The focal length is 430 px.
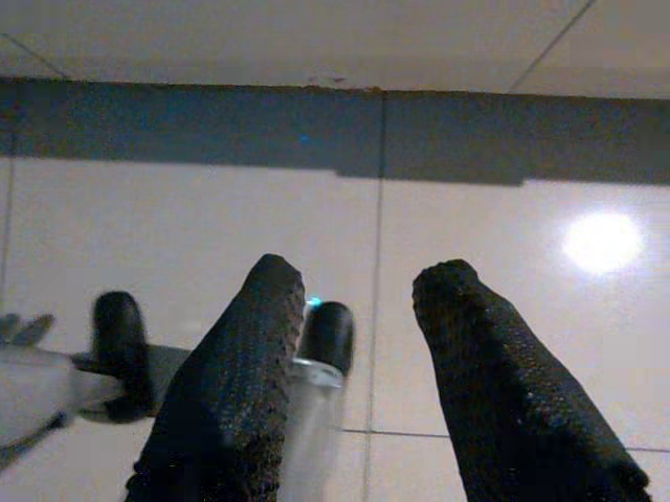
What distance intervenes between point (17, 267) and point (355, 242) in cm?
51.8

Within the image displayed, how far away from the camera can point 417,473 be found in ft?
1.922

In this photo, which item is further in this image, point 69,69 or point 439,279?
point 69,69

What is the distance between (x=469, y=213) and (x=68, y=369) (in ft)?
1.799

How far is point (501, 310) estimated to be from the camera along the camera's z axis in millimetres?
75

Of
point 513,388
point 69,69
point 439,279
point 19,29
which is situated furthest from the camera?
point 69,69

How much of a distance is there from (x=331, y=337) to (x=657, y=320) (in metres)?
0.470

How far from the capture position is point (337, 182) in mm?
627

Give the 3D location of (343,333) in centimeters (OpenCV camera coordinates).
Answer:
(1.0, 12.5, 59.5)

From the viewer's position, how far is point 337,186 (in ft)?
2.056

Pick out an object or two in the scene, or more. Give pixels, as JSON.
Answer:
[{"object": "floor tiles", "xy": [210, 229]}]

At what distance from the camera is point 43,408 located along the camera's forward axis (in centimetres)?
41.3

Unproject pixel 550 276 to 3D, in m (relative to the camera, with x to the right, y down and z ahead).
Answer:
(0.314, 0.046, 0.612)

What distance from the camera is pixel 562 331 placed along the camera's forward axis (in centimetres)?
60.5

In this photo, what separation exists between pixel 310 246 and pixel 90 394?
0.337 m

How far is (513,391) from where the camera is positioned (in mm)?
62

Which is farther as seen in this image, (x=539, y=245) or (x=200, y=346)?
(x=539, y=245)

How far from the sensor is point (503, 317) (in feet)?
0.237
